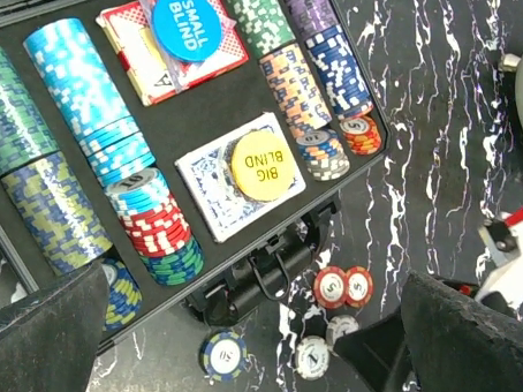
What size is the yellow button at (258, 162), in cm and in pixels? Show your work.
True span ≈ 5.1 cm
Endpoints: (242, 136), (279, 197)
Span in pixels = √((279 − 242)² + (197 − 136)²) = 71 px
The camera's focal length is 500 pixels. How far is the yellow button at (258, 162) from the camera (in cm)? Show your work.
Distance from the camera = focal length × true span / span in pixels = 500 × 5.1 / 71 = 35.9 cm
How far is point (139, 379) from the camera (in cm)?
37.7
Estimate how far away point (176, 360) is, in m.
0.393
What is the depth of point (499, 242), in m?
0.359
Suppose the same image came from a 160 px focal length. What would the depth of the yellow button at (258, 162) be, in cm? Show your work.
Distance from the camera = focal length × true span / span in pixels = 160 × 5.1 / 71 = 11.5 cm
